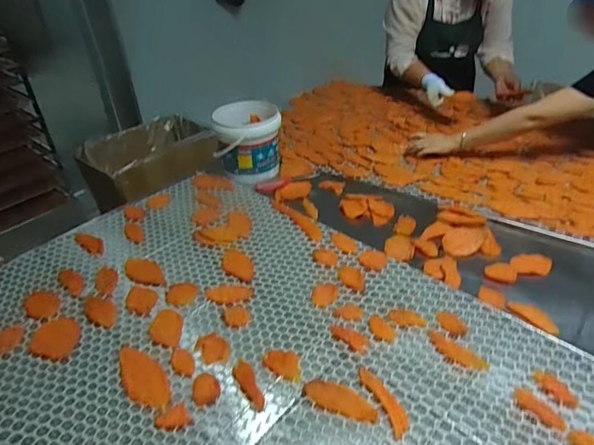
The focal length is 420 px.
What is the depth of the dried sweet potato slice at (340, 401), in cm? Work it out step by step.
Edges: (303, 388), (377, 412)
Actual span ≈ 12.4 cm
Span in the image = √((377 − 303)² + (412 − 388)²) = 78 px
Depth = focal length × actual span ÷ span in the image = 420 × 12.4 ÷ 78 = 66.8 cm
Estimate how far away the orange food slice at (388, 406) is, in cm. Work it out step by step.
Edges: (361, 367), (403, 435)
Actual span ≈ 12.5 cm
Span in the image = √((403 − 361)² + (435 − 367)²) = 80 px
Depth = focal length × actual span ÷ span in the image = 420 × 12.5 ÷ 80 = 65.6 cm
